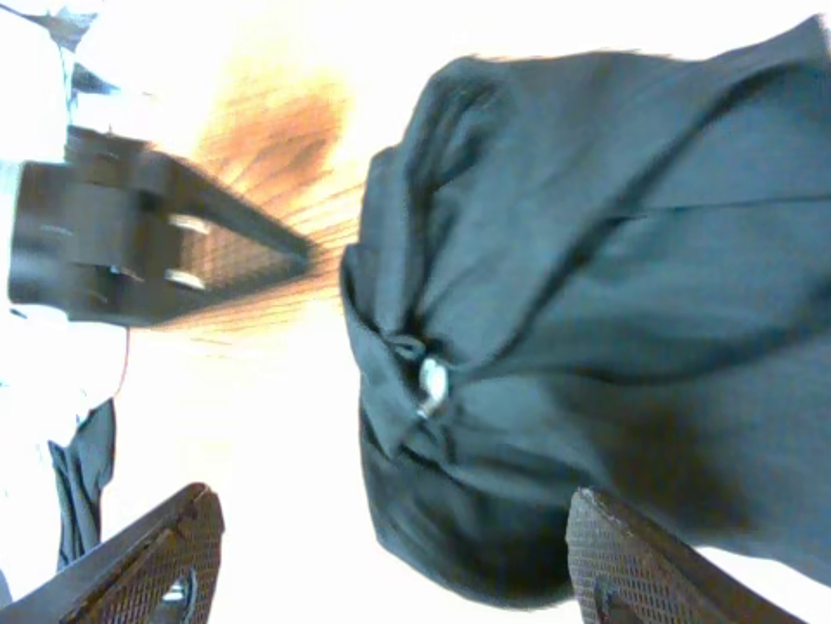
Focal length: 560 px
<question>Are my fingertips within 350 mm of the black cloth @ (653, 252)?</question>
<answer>yep</answer>
